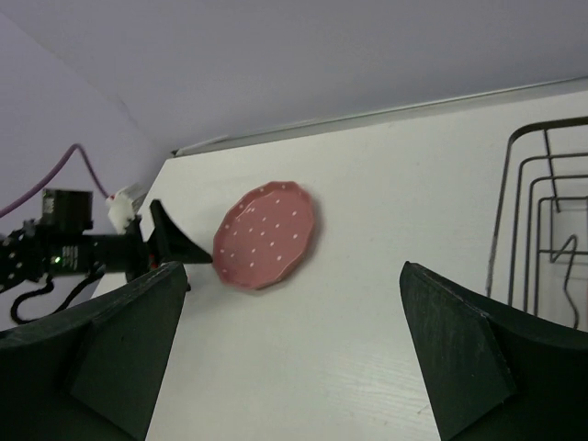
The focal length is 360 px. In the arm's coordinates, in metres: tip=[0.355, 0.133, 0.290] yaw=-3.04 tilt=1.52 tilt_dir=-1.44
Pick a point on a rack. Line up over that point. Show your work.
Rack: at (542, 230)
Spot straight below the gripper: (444, 399)
Gap right in the picture ≈ 0.138 m
Gap up in the picture ≈ 0.149 m
Picture right, in the arm's axes = (cos(yaw), sin(yaw)) = (cos(-3.04), sin(-3.04)) = (-0.995, -0.101)
Picture up, in the arm's axes = (-sin(yaw), cos(yaw)) = (0.101, -0.995)
Move = gap right · picture right + gap up · picture up = 0.138 · (-0.995, -0.101) + 0.149 · (0.101, -0.995) = (-0.122, -0.162) m
Target = tip + move = (0.355, 0.133) + (-0.122, -0.162) = (0.233, -0.029) m
Distance to move = √((-0.122)² + (-0.162)²) = 0.203 m
Lined up already (within 0.02 m)? 0.203 ≥ 0.02, so no
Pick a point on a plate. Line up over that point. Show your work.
Plate: at (266, 234)
Spot straight below the gripper: (444, 399)
Gap right in the picture ≈ -0.207 m
Gap up in the picture ≈ 0.255 m
Picture right, in the arm's axes = (cos(yaw), sin(yaw)) = (cos(-3.04), sin(-3.04)) = (-0.995, -0.101)
Picture up, in the arm's axes = (-sin(yaw), cos(yaw)) = (0.101, -0.995)
Move = gap right · picture right + gap up · picture up = -0.207 · (-0.995, -0.101) + 0.255 · (0.101, -0.995) = (0.232, -0.233) m
Target = tip + move = (0.355, 0.133) + (0.232, -0.233) = (0.587, -0.100) m
Distance to move = √(0.232² + (-0.233)²) = 0.329 m
Lined up already (within 0.02 m)? 0.329 ≥ 0.02, so no
